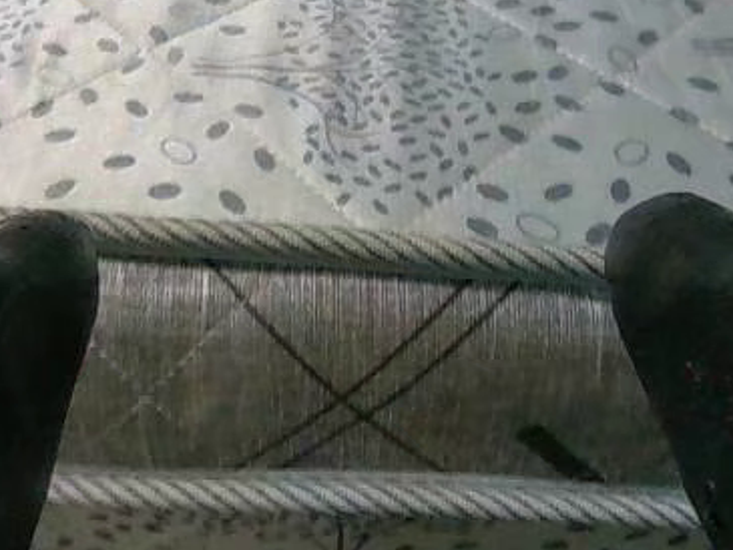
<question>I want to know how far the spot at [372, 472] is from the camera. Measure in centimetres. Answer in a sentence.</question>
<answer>I'd estimate 22.1 cm.</answer>
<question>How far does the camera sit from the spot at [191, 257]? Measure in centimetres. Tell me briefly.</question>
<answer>Looks like 20.0 cm.</answer>
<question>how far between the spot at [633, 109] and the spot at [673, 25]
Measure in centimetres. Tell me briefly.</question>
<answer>Roughly 4.9 cm.</answer>
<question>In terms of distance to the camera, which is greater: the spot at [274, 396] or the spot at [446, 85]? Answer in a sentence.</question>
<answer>The farther one is the spot at [446, 85].</answer>
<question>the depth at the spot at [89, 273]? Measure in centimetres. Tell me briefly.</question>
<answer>Close to 10.0 cm.</answer>
